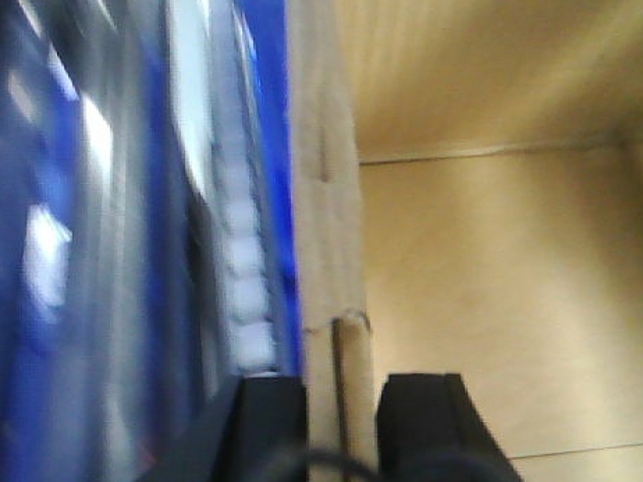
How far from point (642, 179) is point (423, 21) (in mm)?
156

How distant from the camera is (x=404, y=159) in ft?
1.18

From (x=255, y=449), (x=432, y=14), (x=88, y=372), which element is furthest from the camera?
(x=88, y=372)

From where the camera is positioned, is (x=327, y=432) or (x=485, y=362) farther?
(x=485, y=362)

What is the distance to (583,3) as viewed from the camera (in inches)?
10.51

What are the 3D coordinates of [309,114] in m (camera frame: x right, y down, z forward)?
(-0.002, -0.022, 0.120)

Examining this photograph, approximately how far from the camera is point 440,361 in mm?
298

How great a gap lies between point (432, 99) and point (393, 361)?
123 mm

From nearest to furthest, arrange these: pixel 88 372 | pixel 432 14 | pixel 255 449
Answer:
pixel 255 449 < pixel 432 14 < pixel 88 372

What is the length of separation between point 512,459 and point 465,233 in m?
0.10

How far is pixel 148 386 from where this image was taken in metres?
0.42

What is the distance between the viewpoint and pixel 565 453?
290mm

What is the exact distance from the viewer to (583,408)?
298mm

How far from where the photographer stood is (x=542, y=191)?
1.108 ft

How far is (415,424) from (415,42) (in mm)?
216

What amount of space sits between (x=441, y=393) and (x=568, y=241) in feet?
0.81

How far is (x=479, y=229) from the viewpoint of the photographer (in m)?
0.32

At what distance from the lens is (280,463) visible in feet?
0.30

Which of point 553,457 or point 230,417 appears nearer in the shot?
point 230,417

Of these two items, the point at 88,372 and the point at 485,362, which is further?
the point at 88,372

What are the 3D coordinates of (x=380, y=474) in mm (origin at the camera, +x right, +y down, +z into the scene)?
(8, 31, 94)

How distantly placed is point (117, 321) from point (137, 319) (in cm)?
1.2

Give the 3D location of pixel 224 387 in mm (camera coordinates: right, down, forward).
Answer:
(-15, 23, 108)
